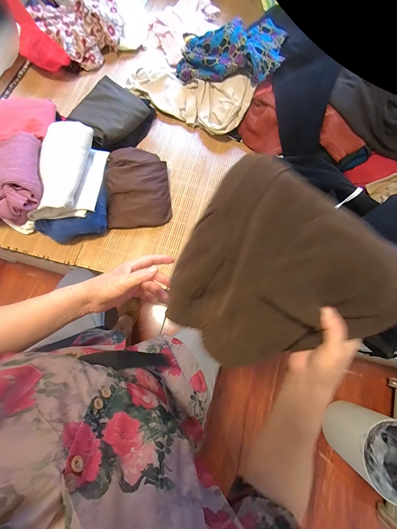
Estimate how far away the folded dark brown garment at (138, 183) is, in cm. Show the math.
Edges: (136, 147), (136, 228)
Physical size ≈ 25.6 cm
Apparent size = 228 − 147 = 81 px
Focal length ≈ 230 px
Depth = focal length × physical size / apparent size = 230 × 25.6 / 81 = 72.7 cm
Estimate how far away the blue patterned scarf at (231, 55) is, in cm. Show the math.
Edges: (182, 55), (284, 57)
Physical size ≈ 36.0 cm
Apparent size = √((284 − 182)² + (57 − 55)²) = 102 px
Depth = focal length × physical size / apparent size = 230 × 36.0 / 102 = 81.2 cm
